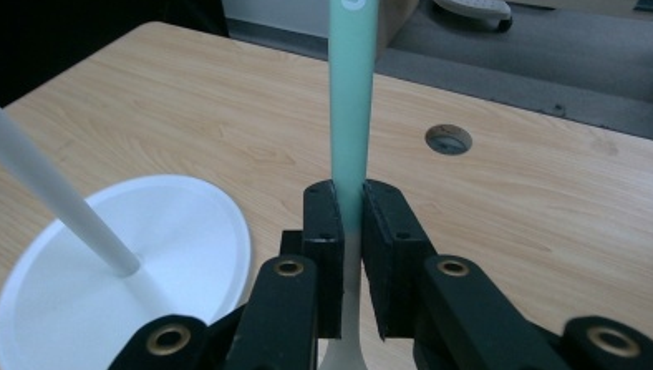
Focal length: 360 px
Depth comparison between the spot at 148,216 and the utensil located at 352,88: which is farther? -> the spot at 148,216
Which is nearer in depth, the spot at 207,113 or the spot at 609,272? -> the spot at 609,272
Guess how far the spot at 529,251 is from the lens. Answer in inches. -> approx. 12.0 inches
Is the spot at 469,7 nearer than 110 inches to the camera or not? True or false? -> true
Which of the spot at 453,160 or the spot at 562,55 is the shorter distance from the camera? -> the spot at 453,160
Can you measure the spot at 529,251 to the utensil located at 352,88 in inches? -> approx. 11.2 inches
